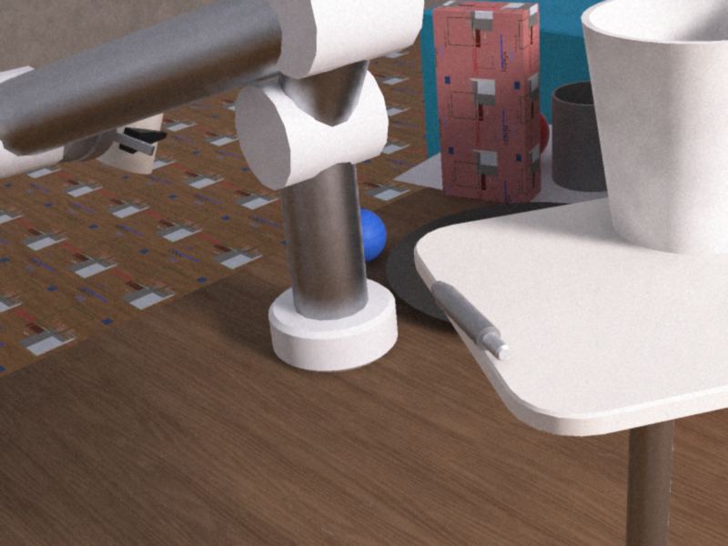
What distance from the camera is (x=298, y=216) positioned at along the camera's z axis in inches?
29.17

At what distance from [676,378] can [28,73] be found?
56.2cm

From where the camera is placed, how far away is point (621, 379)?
31.4cm

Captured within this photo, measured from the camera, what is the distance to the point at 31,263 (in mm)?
2913

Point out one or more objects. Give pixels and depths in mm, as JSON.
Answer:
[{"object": "box", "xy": [489, 99], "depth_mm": 989}]

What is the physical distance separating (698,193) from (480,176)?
2.178 ft

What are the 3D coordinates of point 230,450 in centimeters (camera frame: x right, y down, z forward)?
(-8.9, 11.9, 69.7)

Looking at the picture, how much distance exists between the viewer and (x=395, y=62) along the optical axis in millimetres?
4468

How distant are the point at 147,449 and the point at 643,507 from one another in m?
0.392

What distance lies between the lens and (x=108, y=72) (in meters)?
0.694

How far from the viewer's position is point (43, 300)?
269.5 cm

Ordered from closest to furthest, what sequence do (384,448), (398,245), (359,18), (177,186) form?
(359,18) → (384,448) → (398,245) → (177,186)

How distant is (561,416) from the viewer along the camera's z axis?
0.989 ft

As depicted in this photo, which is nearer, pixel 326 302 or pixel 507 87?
pixel 326 302

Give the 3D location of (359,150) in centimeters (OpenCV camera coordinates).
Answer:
(-0.3, -8.5, 72.7)

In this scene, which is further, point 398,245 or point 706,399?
point 398,245

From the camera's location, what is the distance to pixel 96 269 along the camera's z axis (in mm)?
2838

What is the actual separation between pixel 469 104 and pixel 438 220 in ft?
0.402
